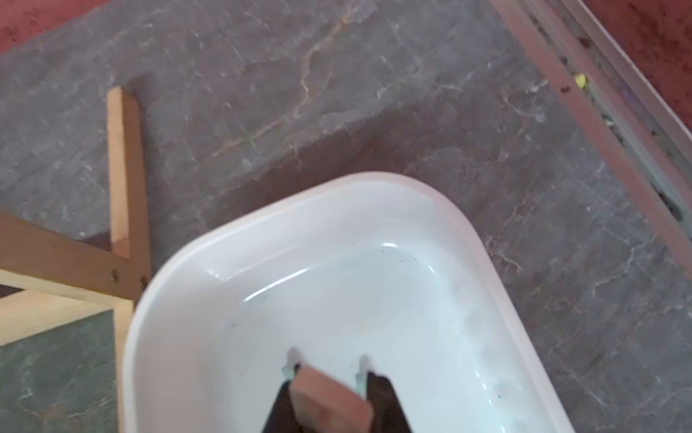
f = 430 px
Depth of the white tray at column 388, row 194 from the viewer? Estimated at 207 millimeters.
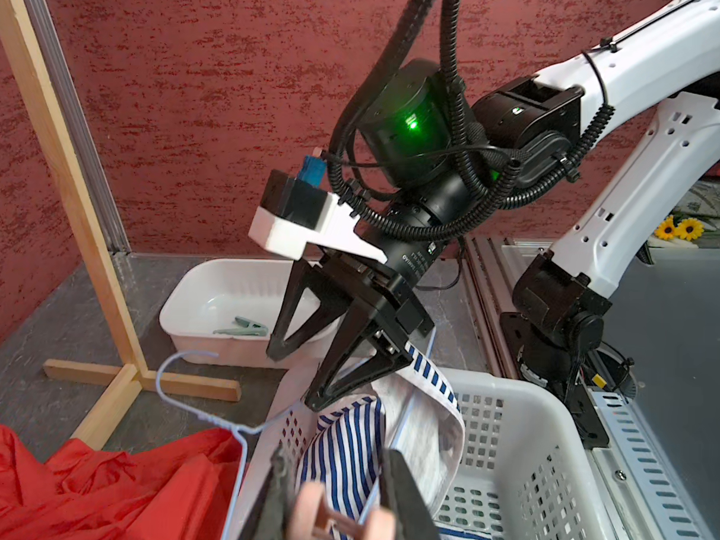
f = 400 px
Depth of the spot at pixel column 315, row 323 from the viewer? Estimated at 335 millimeters.
